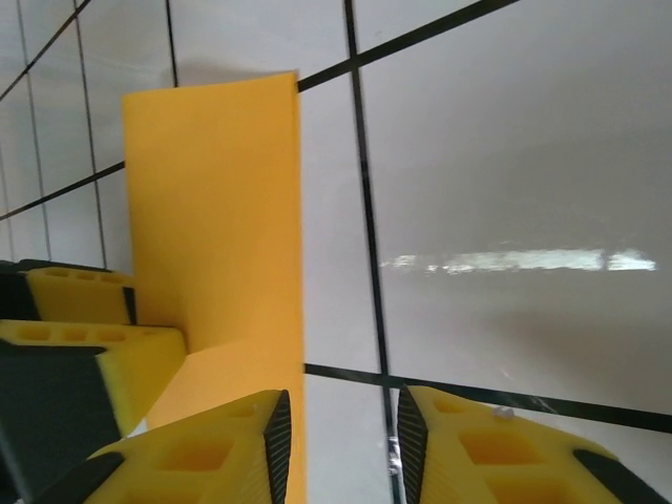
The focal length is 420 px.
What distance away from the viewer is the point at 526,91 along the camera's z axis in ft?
0.324

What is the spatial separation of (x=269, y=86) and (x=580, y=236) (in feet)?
0.372

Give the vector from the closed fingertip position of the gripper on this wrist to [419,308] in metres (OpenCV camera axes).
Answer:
(0.023, -0.019, 0.029)

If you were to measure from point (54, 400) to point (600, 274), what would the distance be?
0.533 feet

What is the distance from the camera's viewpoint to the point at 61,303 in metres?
0.189

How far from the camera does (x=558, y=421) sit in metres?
0.101

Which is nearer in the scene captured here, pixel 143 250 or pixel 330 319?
pixel 330 319

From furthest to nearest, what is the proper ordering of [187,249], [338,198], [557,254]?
1. [187,249]
2. [338,198]
3. [557,254]

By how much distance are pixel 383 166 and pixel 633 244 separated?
0.218 feet

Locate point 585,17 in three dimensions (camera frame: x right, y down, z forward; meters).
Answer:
(0.055, -0.052, 0.090)

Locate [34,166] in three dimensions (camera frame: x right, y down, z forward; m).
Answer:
(-0.238, -0.071, 0.324)

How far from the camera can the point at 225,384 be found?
176 mm

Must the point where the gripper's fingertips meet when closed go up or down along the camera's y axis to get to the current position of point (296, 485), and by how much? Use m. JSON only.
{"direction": "down", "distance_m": 0.056}

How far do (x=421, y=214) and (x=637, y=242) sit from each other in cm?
5.1

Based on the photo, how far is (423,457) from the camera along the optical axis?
67 millimetres

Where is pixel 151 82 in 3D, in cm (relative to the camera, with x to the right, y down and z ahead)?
(-9.1, -8.6, 20.3)

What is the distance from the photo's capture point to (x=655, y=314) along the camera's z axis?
3.42 inches

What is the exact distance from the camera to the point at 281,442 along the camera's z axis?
83mm

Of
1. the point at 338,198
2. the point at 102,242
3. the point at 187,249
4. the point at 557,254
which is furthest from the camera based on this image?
the point at 102,242

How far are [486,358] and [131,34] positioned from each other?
0.742 ft

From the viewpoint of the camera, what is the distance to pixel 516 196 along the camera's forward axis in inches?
4.03

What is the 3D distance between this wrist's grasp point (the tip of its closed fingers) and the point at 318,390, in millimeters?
60

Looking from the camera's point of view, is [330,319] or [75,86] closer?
[330,319]

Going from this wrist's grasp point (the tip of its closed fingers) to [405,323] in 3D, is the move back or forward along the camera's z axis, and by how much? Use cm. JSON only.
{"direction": "forward", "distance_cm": 3.2}

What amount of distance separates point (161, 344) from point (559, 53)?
0.160m

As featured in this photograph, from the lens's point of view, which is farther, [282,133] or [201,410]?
[201,410]

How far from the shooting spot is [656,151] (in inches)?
3.33
